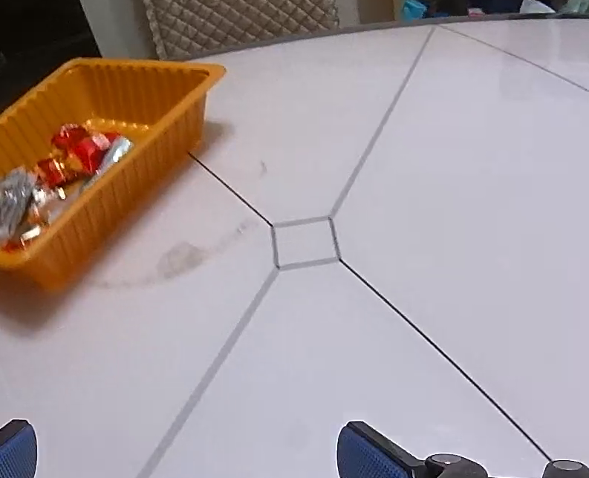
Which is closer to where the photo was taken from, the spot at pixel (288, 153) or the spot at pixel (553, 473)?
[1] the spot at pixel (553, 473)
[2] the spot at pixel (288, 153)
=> 1
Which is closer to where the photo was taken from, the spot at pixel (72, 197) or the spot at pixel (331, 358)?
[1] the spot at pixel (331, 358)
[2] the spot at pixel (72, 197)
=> 1
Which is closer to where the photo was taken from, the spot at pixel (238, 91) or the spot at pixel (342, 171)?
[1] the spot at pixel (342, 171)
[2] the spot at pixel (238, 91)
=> 1
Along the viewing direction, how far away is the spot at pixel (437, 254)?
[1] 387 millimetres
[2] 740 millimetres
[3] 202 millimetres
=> 1
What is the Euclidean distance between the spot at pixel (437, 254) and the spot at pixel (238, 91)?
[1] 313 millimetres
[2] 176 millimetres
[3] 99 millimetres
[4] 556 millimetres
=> 1
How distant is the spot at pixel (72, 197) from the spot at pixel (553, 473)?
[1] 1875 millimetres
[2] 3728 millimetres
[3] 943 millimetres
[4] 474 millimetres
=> 4
